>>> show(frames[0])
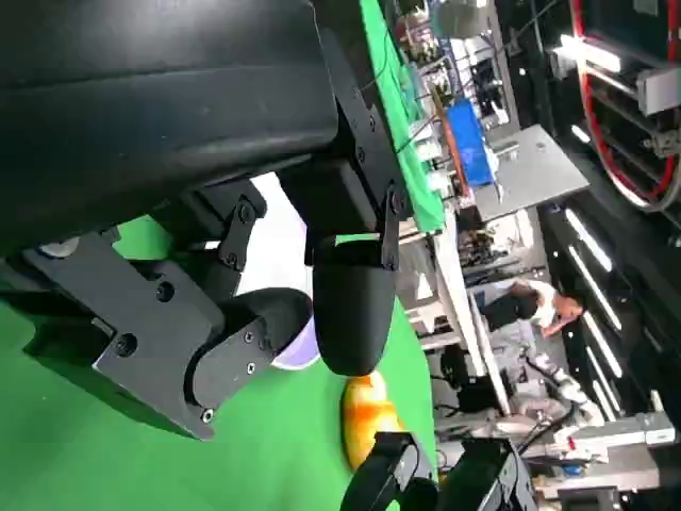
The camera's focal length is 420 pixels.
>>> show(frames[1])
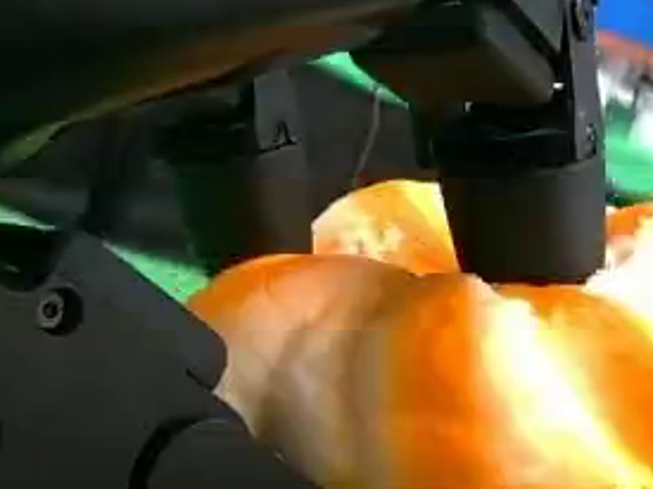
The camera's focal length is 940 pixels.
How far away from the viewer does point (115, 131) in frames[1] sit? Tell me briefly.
1.03 meters from the camera.
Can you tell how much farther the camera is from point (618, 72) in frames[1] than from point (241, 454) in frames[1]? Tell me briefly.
Roughly 0.99 meters.
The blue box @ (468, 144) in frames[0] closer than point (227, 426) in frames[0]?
nope
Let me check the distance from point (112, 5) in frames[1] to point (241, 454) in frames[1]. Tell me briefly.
About 0.05 meters.
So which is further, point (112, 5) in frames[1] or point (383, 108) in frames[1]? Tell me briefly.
I think point (383, 108) in frames[1].
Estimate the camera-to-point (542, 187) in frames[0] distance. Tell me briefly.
The camera is 1.43 meters from point (542, 187) in frames[0].
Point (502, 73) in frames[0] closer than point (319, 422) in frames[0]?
nope
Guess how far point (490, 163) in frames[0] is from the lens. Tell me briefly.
The camera is 1.19 meters from point (490, 163) in frames[0].
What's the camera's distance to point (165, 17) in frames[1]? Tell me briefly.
I'd say 0.07 meters.
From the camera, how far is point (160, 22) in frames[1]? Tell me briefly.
Estimated at 0.07 meters.
